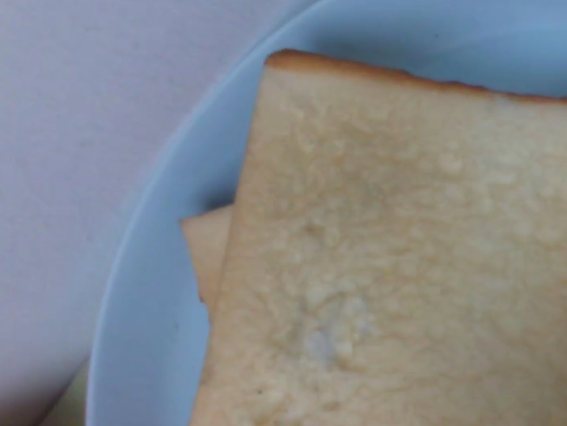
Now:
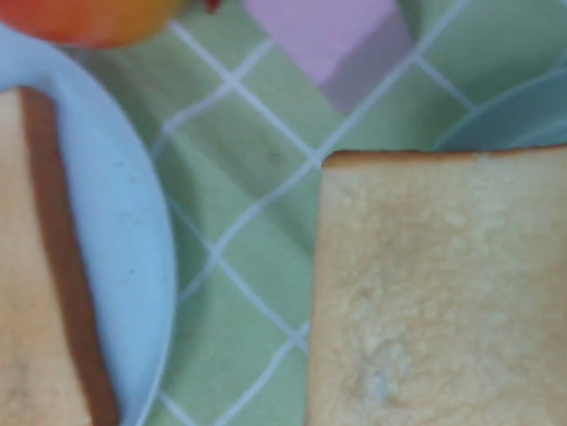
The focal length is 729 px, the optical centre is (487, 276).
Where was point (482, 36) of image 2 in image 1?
out of view
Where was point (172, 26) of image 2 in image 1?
out of view
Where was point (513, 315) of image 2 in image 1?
moved
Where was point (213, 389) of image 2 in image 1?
out of view
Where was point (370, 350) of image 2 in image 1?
moved
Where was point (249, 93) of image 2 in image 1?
out of view
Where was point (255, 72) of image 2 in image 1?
out of view
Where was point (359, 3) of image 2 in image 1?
out of view
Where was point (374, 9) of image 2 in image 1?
out of view
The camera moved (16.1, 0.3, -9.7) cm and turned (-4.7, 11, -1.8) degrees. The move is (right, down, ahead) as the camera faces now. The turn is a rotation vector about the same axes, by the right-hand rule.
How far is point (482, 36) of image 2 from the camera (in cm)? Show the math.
Match in image 1: out of view, so can't triangulate
Depth ~ 25.0 cm
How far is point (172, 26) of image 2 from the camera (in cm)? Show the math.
Match in image 1: out of view, so can't triangulate
Depth ~ 25.5 cm
